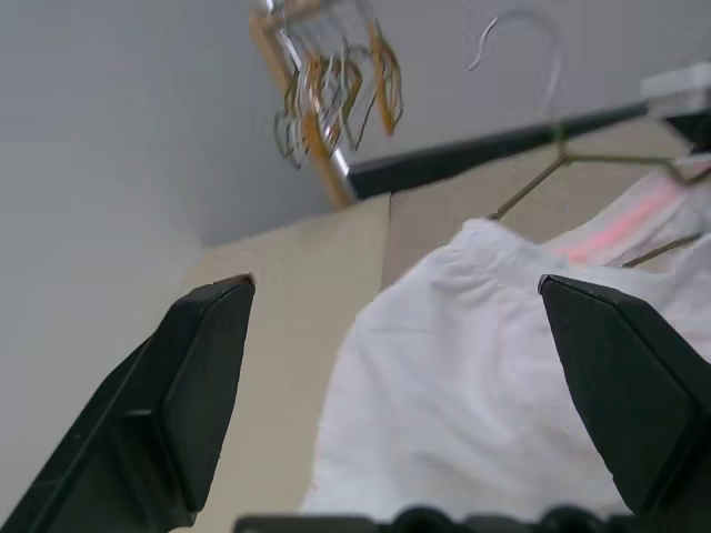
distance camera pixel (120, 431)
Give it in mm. Its depth is about 61 millimetres.
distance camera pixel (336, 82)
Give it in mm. Its depth is about 707 millimetres.
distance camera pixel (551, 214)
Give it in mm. Its depth is about 537 millimetres.
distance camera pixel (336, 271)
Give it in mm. Its depth is about 651 millimetres.
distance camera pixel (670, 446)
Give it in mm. Its depth is about 64 millimetres.
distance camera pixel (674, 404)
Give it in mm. Its depth is about 64 millimetres.
